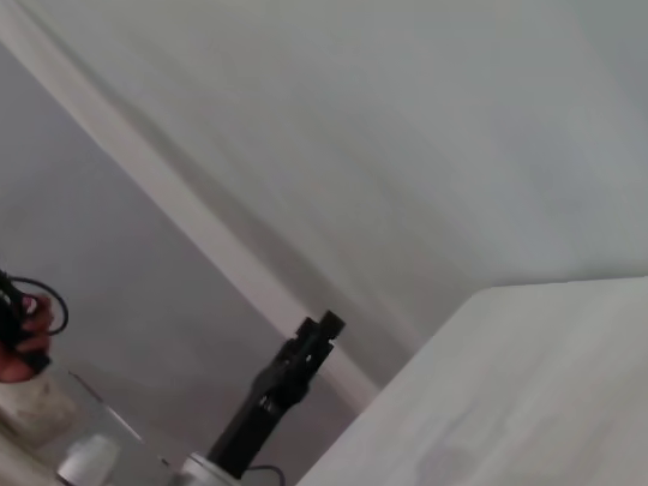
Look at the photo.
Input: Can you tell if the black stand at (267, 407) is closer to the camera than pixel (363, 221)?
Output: yes
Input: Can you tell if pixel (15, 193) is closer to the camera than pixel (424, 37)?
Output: no
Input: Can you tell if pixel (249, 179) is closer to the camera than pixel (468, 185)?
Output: no
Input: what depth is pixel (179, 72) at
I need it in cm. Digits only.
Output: 119.5
